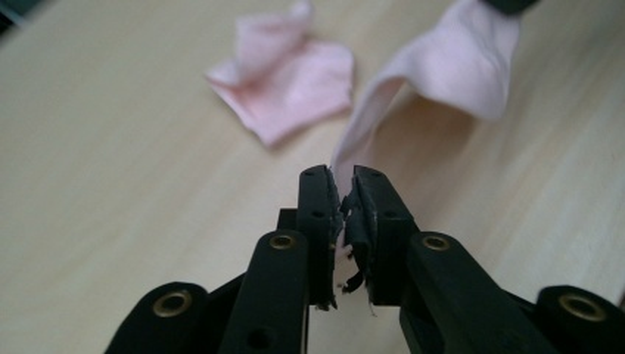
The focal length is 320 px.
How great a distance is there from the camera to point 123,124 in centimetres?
26.0

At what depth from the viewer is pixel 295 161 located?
0.203 m

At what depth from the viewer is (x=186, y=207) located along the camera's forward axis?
0.686ft

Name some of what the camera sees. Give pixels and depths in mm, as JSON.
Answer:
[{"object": "pink sock", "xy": [448, 70], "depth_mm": 140}]

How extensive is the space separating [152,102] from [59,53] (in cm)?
16.6

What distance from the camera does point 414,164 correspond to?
18.1 cm

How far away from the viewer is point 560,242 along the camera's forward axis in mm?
147

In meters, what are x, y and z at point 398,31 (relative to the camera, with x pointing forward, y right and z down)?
(0.227, 0.061, -0.104)

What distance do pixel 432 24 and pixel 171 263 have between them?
0.235 m

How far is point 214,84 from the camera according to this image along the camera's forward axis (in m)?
0.233

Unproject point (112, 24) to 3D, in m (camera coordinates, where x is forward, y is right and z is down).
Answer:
(0.333, -0.210, -0.160)

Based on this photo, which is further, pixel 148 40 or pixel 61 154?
pixel 148 40

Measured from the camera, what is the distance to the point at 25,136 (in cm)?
28.5

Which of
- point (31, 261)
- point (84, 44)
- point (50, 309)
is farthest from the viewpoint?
point (84, 44)

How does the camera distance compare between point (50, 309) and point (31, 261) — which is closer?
point (50, 309)

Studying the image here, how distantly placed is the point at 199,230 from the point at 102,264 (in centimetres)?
7.1

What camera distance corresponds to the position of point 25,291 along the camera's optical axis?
0.213m

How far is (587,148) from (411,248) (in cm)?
15.0
